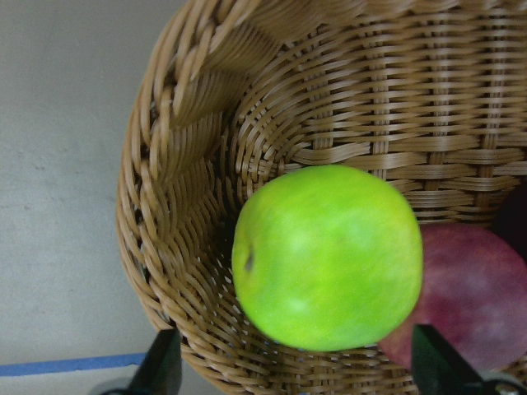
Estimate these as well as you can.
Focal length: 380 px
Operator: How far does the apple near (328, 248) sit to either side of the jaws in metres? Format: JSON Count right as positive.
Robot: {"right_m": 0.012}
Operator: Up-down offset from the TCP line to the apple near (328, 248), per the wrist camera in metres? Format: JSON Count down as positive.
Robot: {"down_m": -0.040}
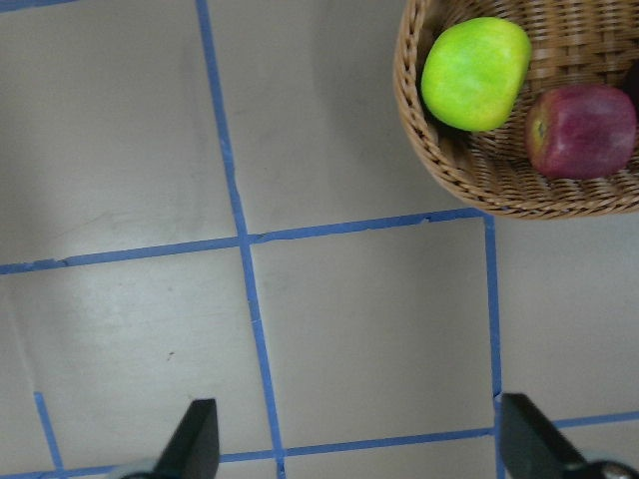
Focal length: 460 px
Operator: How far does the apple near (475, 67) sit to either side of the jaws in metres? Format: JSON Count right as positive.
Robot: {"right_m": 0.098}
Operator: Up-down offset from the TCP line to the apple near (475, 67), per the wrist camera in metres? Format: JSON Use signs: + is down.
Robot: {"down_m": -0.161}
